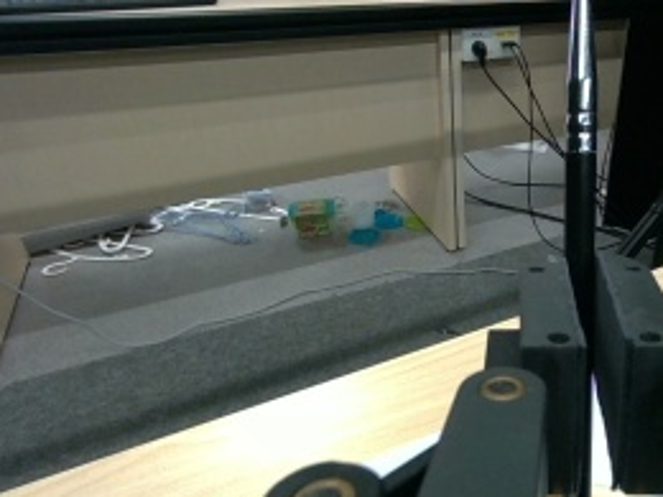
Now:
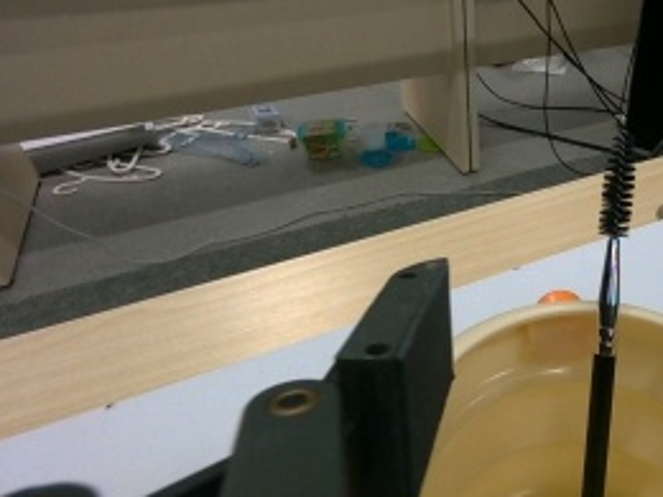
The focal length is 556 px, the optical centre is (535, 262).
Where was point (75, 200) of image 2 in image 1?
[64, 280]
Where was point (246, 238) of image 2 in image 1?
[235, 318]
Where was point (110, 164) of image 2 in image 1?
[101, 243]
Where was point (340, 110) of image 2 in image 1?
[329, 188]
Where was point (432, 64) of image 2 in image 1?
[421, 151]
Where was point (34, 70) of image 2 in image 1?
[41, 165]
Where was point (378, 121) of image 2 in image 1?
[367, 199]
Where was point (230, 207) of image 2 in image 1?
[220, 287]
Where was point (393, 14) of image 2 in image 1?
[386, 106]
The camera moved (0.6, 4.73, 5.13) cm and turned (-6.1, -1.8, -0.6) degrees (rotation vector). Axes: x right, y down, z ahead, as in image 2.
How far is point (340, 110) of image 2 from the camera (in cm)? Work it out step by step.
In image 1: (329, 188)
Lens distortion: small
Without the rotation = (329, 188) rotated by (6.1, 1.8, 0.6) degrees = (346, 126)
Disparity in y = 126 - 110 = 16 px
Pixels from centre = 126 - 262 = -136 px
Depth = (focal length * move down - pixels from centre * move ahead) / disparity = (556 * 4.73 - (-136) * 5.13) / 16 = (2629.88 - (-697.68)) / 16 = 3327.56 / 16 = 208.0 cm
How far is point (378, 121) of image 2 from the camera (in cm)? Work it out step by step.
In image 1: (367, 199)
Lens distortion: small
Without the rotation = (367, 199) rotated by (6.1, 1.8, 0.6) degrees = (384, 137)
Disparity in y = 137 - 121 = 16 px
Pixels from centre = 137 - 262 = -125 px
Depth = (focal length * move down - pixels from centre * move ahead) / disparity = (556 * 4.73 - (-125) * 5.13) / 16 = (2629.88 - (-641.25)) / 16 = 3271.13 / 16 = 204.4 cm
